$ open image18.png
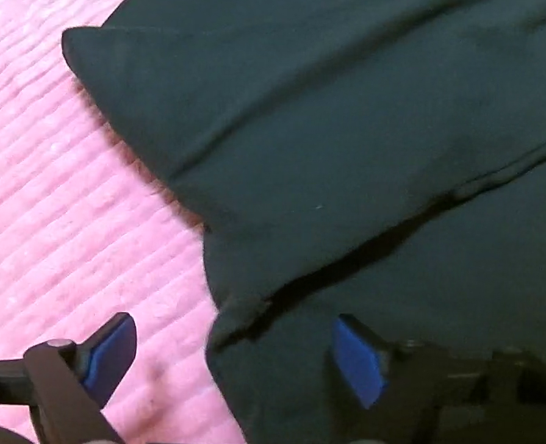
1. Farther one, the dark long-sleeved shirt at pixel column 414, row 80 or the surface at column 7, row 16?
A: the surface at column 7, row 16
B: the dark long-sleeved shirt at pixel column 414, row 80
A
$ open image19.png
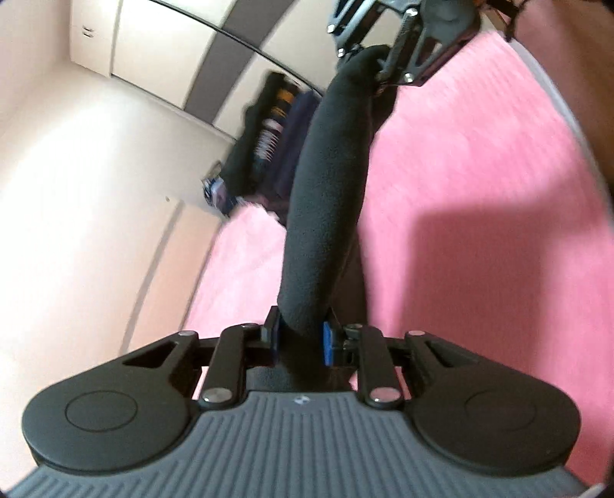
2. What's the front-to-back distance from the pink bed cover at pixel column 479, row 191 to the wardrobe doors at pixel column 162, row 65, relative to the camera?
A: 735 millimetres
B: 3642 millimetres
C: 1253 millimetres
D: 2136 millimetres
C
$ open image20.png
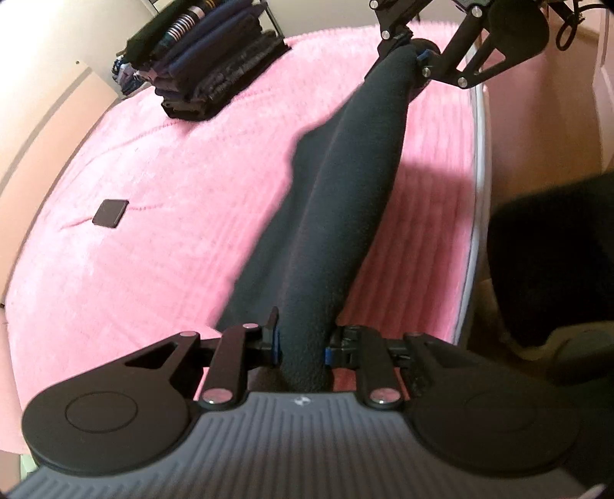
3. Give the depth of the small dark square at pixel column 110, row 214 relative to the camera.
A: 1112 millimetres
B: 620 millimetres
B
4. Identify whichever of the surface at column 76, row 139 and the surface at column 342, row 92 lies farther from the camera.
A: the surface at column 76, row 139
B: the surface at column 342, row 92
A
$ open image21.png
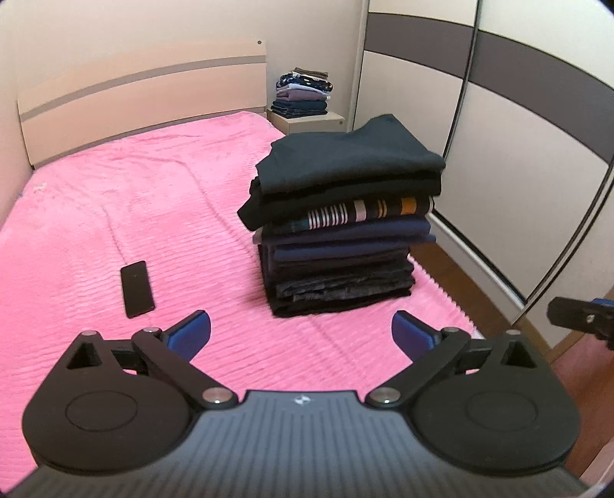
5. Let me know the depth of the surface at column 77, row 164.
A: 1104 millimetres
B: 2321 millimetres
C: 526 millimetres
A
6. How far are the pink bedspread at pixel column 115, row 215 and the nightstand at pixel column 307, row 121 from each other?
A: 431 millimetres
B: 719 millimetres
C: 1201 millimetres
C
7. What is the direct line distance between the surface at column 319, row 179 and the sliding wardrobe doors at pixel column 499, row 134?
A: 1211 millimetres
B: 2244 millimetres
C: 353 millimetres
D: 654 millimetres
A
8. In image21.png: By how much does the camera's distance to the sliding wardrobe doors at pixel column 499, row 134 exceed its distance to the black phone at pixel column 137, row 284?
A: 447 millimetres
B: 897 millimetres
A
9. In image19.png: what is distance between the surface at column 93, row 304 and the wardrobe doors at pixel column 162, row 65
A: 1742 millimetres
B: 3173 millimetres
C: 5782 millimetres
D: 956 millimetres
A
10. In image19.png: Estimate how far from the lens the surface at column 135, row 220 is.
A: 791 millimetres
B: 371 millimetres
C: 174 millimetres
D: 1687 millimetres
D
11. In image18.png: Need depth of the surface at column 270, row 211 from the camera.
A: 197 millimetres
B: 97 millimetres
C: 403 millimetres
A
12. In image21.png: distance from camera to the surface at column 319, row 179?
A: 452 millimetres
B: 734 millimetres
A
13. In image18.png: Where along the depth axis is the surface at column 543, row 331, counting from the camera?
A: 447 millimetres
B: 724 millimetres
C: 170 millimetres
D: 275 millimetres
C
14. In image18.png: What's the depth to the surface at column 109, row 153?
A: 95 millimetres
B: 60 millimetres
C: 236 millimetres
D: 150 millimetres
C
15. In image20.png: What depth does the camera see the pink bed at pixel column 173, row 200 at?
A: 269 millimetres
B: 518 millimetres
B
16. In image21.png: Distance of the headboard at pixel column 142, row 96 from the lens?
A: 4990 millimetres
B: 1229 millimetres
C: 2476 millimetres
B
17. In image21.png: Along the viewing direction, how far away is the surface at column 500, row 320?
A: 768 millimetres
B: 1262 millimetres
B
